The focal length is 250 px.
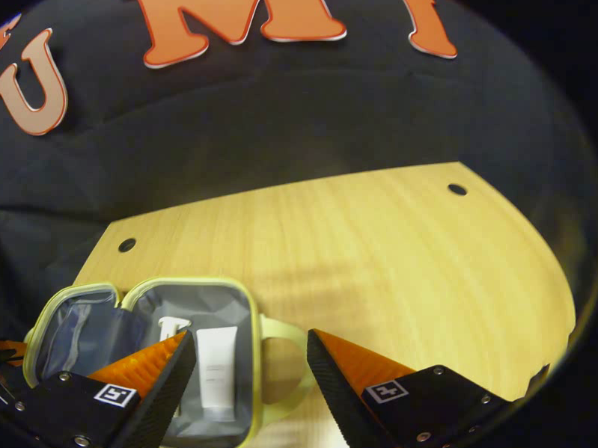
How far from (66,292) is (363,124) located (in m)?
0.72

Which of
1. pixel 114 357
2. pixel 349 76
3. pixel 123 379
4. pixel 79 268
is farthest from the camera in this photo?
pixel 79 268

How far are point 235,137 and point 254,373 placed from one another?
448mm

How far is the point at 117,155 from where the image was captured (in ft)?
1.25

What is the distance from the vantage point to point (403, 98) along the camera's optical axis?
0.42 metres

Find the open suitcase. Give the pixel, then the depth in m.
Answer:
(254, 308), 0.278 m

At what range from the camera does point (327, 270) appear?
39.7 centimetres

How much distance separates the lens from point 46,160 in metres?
0.30

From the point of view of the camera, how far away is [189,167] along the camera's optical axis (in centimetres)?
46.5

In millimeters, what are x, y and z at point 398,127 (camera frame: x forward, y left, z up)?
(478, -241, 246)

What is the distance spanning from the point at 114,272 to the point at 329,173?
0.56 metres

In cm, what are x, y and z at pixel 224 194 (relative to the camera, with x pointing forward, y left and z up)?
(55.5, 17.9, 8.1)

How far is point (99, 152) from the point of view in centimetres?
35.9

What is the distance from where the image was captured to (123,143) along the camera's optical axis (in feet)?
1.21

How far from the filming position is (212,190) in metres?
0.53

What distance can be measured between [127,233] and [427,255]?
0.69 m

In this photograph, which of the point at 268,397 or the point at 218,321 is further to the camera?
the point at 218,321

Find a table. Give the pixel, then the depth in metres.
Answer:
[362,256], 0.416 metres

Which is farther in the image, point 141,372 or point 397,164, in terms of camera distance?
point 397,164
